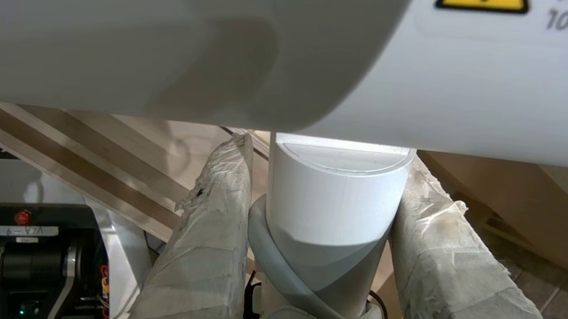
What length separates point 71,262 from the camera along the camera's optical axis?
781 mm

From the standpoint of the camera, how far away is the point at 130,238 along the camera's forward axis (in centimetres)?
79.7

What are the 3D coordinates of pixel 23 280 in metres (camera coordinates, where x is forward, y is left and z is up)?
(0.784, 0.563, -0.262)

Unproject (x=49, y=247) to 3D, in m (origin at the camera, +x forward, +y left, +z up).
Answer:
(0.771, 0.497, -0.186)

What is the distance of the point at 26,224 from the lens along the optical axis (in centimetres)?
73.4

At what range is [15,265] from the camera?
76.2cm

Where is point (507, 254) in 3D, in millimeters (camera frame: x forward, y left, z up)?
(709, -434, -185)

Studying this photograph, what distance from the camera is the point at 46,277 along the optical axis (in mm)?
791

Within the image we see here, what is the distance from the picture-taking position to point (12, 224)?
28.75 inches

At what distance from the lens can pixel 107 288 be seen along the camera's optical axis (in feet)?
2.67

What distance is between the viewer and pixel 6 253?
0.76 metres

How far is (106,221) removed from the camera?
30.77 inches
